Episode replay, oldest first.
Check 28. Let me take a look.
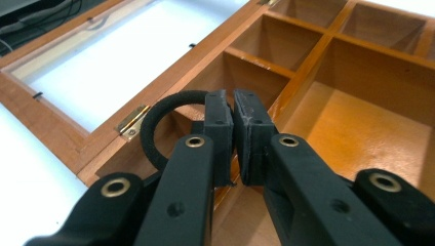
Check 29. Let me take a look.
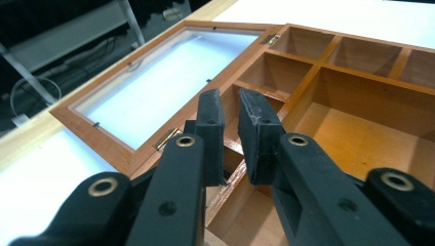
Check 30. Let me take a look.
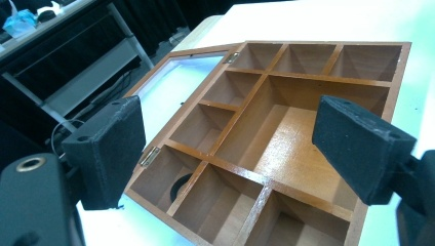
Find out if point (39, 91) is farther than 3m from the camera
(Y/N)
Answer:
N.
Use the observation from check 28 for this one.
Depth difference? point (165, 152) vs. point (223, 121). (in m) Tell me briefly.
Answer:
By about 0.080m.
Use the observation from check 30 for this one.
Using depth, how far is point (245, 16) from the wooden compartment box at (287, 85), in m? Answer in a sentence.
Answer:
I get 0.345m.
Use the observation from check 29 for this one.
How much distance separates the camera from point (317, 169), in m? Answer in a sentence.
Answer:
I'd estimate 0.063m.
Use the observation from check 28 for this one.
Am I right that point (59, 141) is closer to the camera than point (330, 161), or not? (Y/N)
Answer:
Y.
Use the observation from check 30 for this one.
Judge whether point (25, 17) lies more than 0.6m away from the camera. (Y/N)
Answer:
Y.
